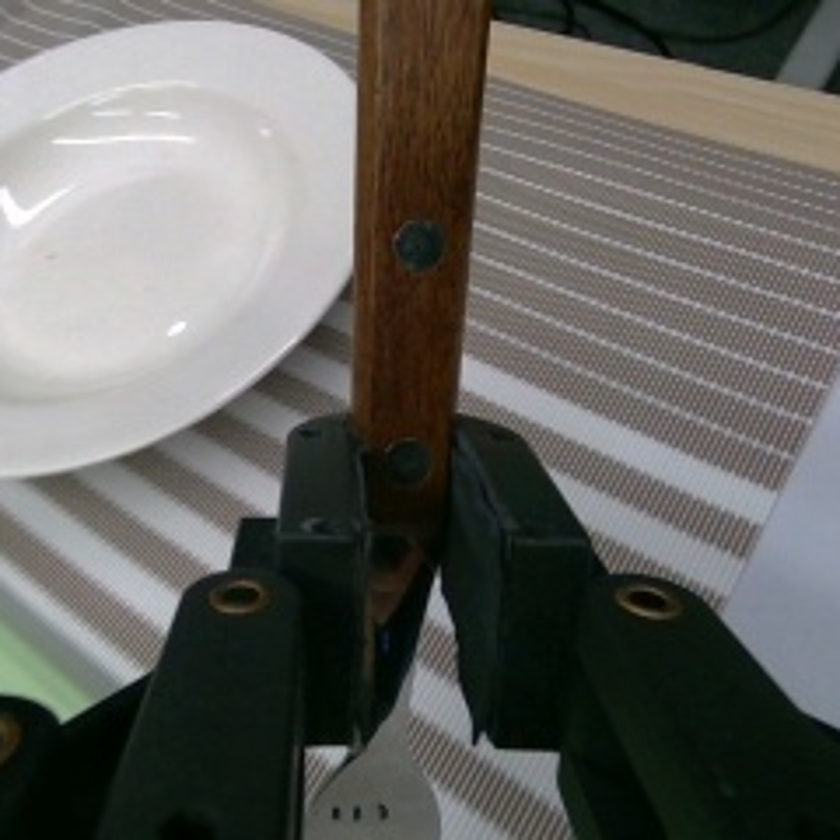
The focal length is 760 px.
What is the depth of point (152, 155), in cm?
30.8
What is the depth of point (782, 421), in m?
0.213
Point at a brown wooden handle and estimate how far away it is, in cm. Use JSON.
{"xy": [421, 64], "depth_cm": 7.6}
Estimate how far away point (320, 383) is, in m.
0.251
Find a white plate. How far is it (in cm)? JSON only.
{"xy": [85, 260], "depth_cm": 29.1}
